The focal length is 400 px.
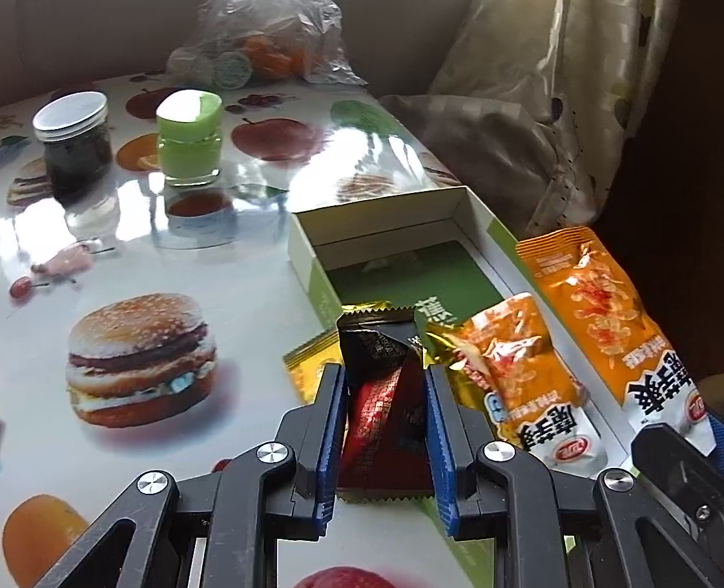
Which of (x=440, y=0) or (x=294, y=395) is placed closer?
(x=294, y=395)

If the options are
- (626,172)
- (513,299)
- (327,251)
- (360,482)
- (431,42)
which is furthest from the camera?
(626,172)

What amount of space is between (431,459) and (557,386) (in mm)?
140

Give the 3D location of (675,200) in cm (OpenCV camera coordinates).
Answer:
(68.5, -19.8, 65.5)

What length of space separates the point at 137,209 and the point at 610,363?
1.016 feet

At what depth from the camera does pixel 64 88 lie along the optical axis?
35.8 cm

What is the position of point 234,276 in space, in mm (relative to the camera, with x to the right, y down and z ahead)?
(-82, -11, 247)

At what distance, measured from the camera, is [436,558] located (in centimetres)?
16.5

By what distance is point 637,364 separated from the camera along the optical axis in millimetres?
121

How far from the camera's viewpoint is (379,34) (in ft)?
1.84

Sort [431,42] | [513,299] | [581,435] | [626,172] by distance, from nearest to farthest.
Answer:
[581,435], [513,299], [431,42], [626,172]

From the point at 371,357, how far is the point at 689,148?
2.916 ft

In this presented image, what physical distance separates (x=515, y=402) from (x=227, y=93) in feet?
1.41

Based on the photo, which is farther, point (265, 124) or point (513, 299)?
point (265, 124)

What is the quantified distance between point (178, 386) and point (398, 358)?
139 mm

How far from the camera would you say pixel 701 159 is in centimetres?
56.5

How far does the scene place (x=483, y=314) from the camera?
24.4 centimetres

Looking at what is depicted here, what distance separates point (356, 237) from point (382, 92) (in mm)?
488

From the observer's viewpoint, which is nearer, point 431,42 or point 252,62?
point 252,62

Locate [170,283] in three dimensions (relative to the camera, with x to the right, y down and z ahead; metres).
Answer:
(-0.121, -0.006, 0.232)

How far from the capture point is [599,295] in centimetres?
14.2

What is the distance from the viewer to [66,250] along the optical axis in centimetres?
22.5

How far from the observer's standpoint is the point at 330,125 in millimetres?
389
